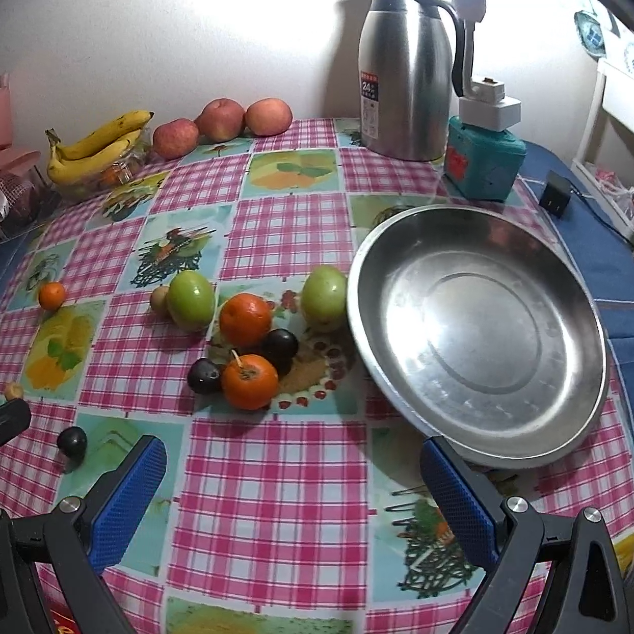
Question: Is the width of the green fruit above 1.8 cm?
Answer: Yes

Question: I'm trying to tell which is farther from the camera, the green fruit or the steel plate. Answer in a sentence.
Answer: From the camera's viewpoint, the farther of the green fruit and the steel plate is the green fruit.

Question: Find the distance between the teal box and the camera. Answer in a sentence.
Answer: In this image, the depth of the teal box is roughly 24 cm.

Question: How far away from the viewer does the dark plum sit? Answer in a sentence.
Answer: The camera sees the dark plum at a depth of 19 cm.

